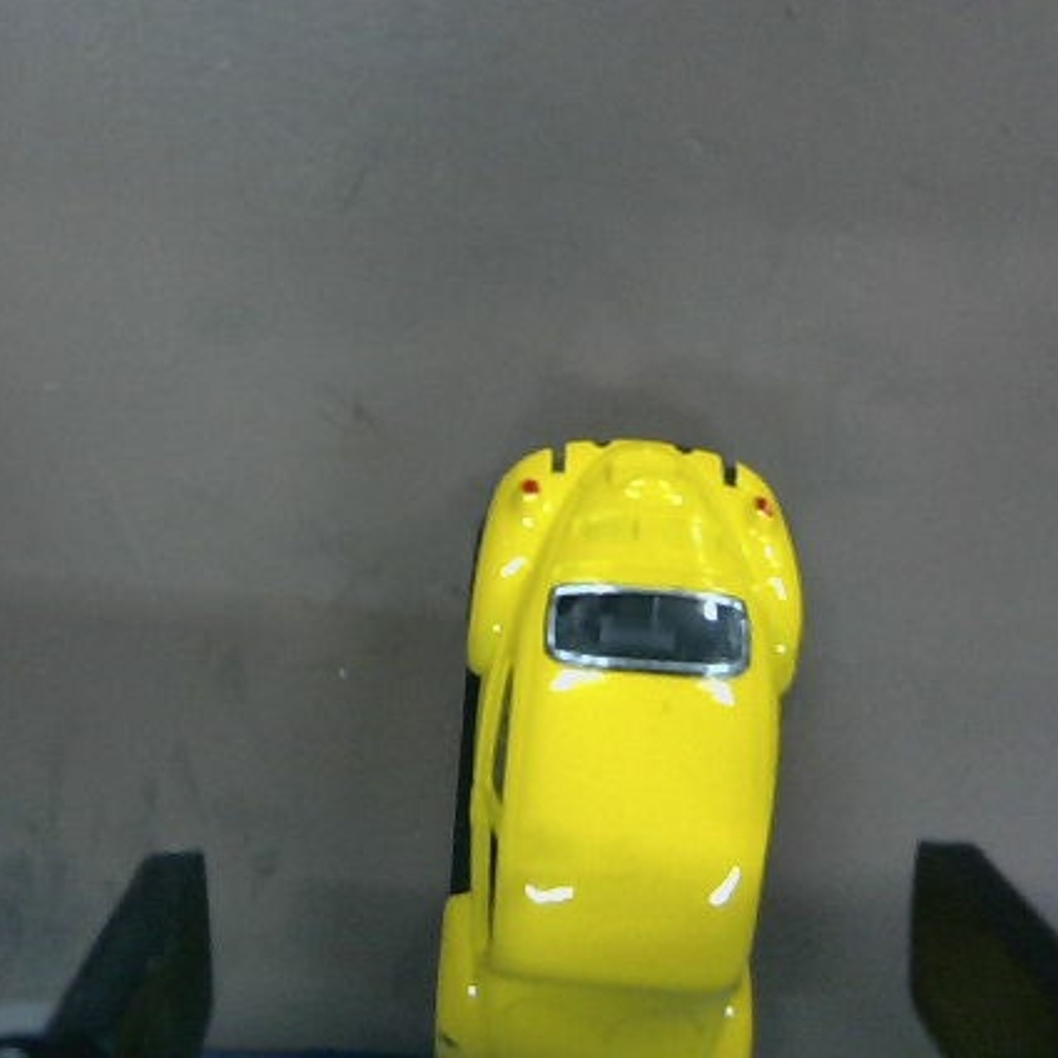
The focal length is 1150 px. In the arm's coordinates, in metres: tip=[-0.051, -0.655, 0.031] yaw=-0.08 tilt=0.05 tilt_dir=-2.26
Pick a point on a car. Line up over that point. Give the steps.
Car: pixel (638, 573)
Where the gripper would land: (556, 885)
Gap right in the picture ~ 0.009 m
Gap up in the picture ~ 0.047 m
Picture right, in the arm's axes = (cos(yaw), sin(yaw)) = (cos(-0.08), sin(-0.08)) = (0.997, -0.080)
Picture up, in the arm's axes = (-sin(yaw), cos(yaw)) = (0.080, 0.997)
Move = gap right * picture right + gap up * picture up = 0.009 * (0.997, -0.080) + 0.047 * (0.080, 0.997) = (0.013, 0.046) m
Target = tip + move = (-0.051, -0.655) + (0.013, 0.046) = (-0.038, -0.609) m
Distance to move = sqrt(0.013**2 + 0.046**2) = 0.048 m
Already lined up (within 0.02 m)? 0.048 >= 0.02, so no
